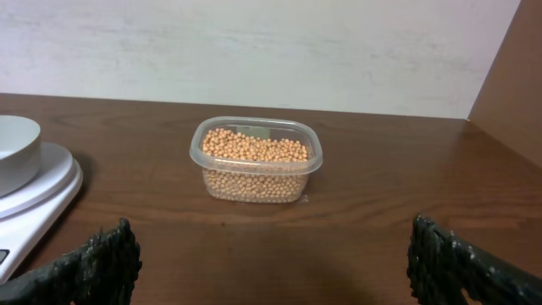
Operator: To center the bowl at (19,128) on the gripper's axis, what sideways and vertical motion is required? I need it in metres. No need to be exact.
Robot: In gripper coordinates, pointing the fingers straight at the bowl at (19,128) calls for a shift of 0.27 m to the left and 0.03 m down.
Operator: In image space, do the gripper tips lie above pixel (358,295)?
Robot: Yes.
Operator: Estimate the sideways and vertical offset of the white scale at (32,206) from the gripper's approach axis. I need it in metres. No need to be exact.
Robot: Move the gripper 0.24 m to the left and 0.10 m down.
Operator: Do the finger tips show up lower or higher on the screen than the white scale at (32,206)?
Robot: In the picture, the finger tips appear lower than the white scale at (32,206).
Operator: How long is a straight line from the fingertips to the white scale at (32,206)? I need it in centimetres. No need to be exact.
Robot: approx 30 cm
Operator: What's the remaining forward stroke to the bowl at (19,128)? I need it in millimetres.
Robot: Estimated 201 mm.
